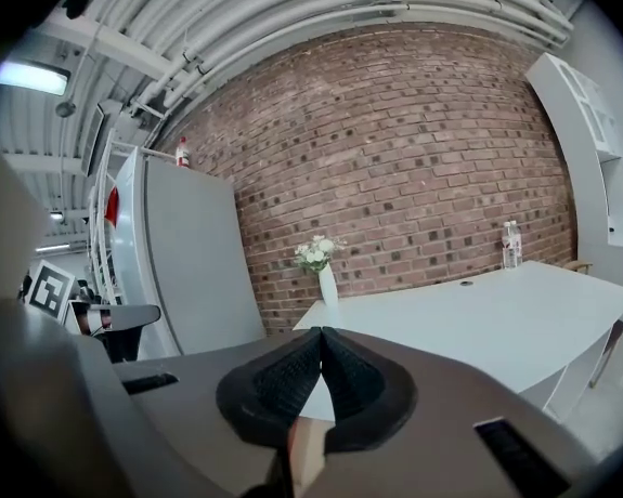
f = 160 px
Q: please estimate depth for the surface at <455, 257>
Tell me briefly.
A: Somewhere near 61.1 cm.
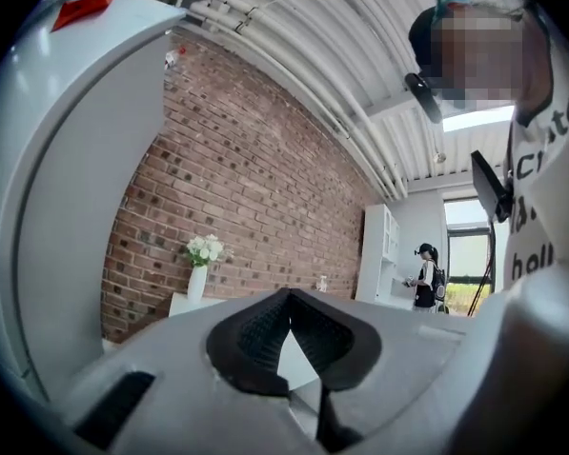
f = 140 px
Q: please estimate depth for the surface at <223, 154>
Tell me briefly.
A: Somewhere near 75.6 cm.
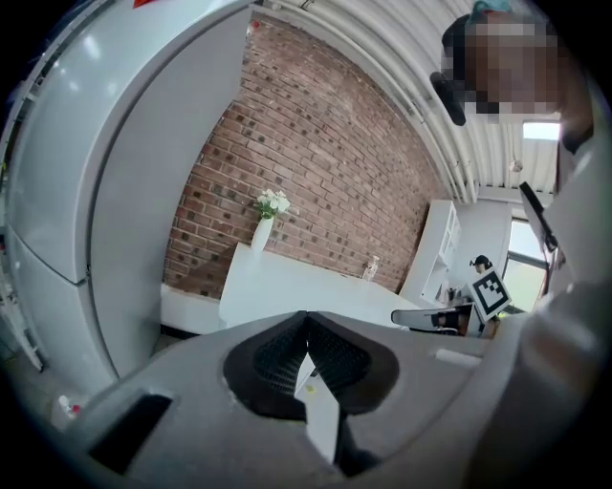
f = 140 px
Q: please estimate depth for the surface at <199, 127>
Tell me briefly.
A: Somewhere near 40.0 cm.
